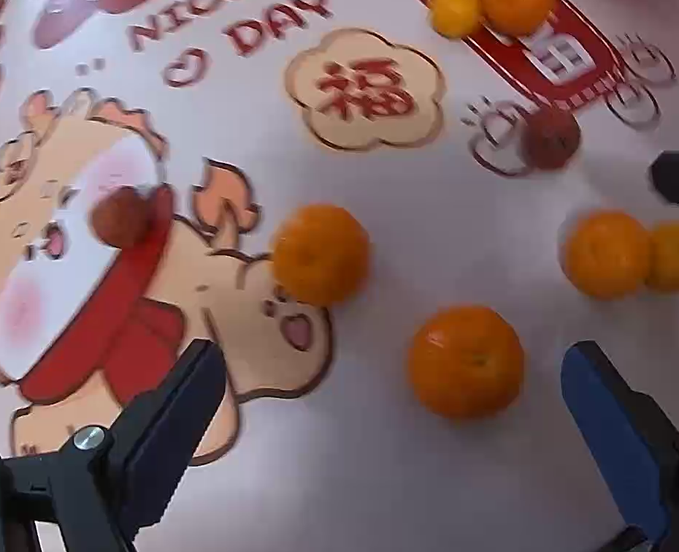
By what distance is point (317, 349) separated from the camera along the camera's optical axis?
195 millimetres

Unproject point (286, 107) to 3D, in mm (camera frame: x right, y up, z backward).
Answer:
(-30, 89, -227)

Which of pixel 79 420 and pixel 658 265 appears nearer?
pixel 658 265

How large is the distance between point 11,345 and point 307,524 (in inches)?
7.42

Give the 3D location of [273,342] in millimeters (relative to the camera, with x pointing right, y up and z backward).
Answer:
(-29, -30, -197)

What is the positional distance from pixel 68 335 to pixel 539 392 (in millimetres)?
233

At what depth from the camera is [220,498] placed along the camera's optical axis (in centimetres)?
18.1

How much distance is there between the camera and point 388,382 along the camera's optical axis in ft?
0.62

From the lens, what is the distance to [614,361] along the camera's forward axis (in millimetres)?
179

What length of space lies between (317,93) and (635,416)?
21.3 cm

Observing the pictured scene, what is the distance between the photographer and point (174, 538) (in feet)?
0.58

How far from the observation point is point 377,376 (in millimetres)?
189

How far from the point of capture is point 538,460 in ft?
0.56

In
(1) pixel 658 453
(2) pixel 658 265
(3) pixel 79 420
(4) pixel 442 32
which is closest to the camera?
(1) pixel 658 453

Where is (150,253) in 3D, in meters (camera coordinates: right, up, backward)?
(-0.096, 0.009, -0.213)

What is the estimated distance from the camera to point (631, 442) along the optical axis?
0.07 meters

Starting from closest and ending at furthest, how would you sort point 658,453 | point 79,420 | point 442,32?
point 658,453 → point 79,420 → point 442,32

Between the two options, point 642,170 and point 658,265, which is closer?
point 658,265

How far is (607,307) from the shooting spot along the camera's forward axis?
185 millimetres

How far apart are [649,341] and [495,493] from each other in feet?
0.34

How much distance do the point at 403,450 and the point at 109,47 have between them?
0.31 meters

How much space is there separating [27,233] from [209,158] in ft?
0.42
